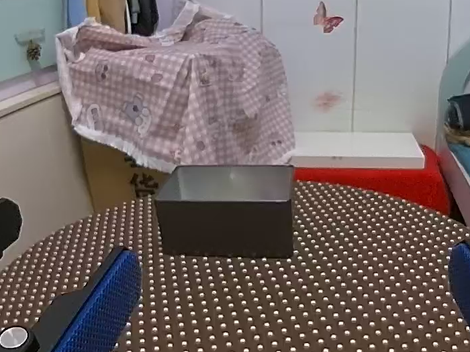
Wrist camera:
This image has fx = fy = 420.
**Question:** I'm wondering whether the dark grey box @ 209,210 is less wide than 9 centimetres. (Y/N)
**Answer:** N

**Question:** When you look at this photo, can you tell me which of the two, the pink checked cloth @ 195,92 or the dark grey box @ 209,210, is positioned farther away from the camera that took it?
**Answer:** the pink checked cloth

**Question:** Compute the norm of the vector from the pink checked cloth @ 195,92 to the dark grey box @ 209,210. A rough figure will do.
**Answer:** 69 centimetres

